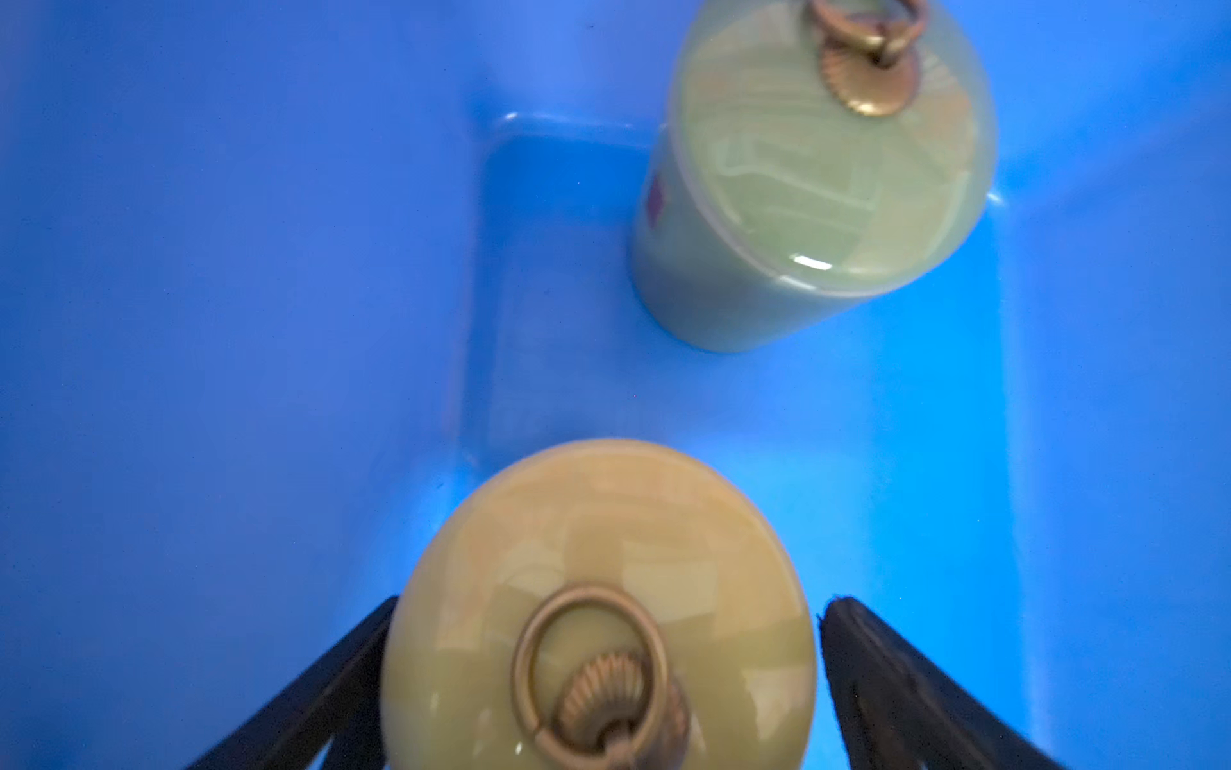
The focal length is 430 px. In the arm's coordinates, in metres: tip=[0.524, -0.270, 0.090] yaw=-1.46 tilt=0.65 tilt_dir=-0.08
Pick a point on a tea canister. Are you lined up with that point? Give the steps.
Tea canister: pixel (599, 586)
Going straight down, the gripper lands at: (618, 621)
Error right in the image ≈ -0.007 m
Error up in the image ≈ 0.016 m
Image right, in the arm's axes = (cos(yaw), sin(yaw)) = (cos(-1.46), sin(-1.46)) = (0.111, -0.994)
Image up, in the arm's axes = (-sin(yaw), cos(yaw)) = (0.994, 0.111)
Move = error right · image right + error up · image up = -0.007 · (0.111, -0.994) + 0.016 · (0.994, 0.111) = (0.015, 0.009) m
New position = tip + move = (0.524, -0.270) + (0.015, 0.009) = (0.539, -0.261) m
Length of the move = √(0.015² + 0.009²) = 0.017 m
Lined up (within 0.02 m)? 0.017 < 0.02, so yes
